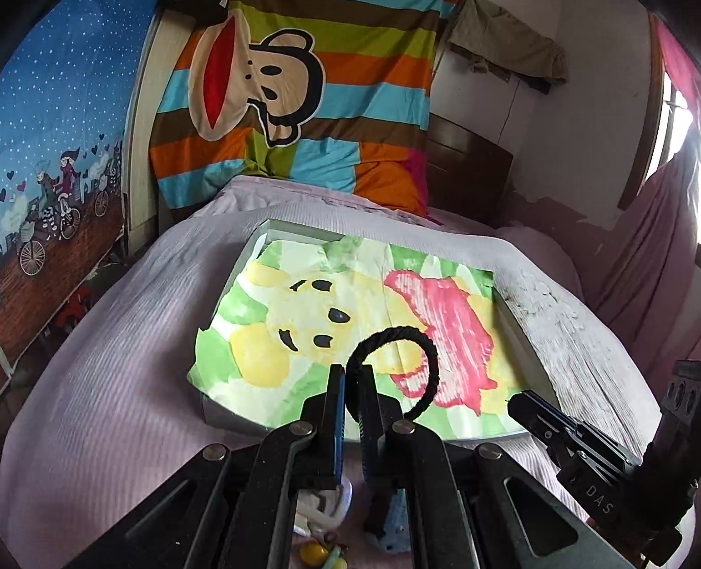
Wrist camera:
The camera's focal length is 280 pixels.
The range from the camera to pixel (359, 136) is 1.173 m.
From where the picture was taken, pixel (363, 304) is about 0.306 m away.
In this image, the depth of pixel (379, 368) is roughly 0.243 m.
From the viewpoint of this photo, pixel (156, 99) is 0.767 m away.
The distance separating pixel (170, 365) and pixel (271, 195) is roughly 0.843 m.
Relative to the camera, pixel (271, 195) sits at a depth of 0.910 m.
